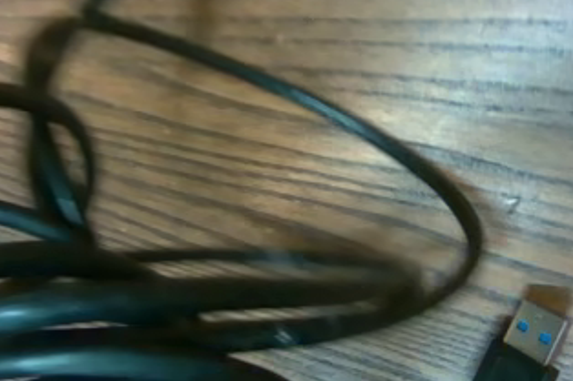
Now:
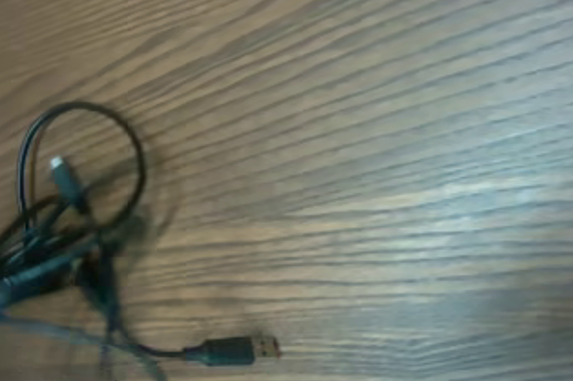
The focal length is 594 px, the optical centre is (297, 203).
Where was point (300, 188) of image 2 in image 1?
out of view
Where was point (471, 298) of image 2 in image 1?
out of view
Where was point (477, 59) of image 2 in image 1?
out of view
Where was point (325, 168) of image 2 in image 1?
out of view
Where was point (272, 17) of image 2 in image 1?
out of view
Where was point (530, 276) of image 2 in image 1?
out of view
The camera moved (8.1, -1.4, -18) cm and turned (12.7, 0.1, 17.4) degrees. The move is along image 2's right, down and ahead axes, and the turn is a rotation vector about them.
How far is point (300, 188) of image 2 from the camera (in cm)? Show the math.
In image 1: out of view, so can't triangulate
Depth ≈ 31.9 cm
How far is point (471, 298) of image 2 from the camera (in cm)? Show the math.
In image 1: out of view, so can't triangulate
Depth ≈ 28.4 cm
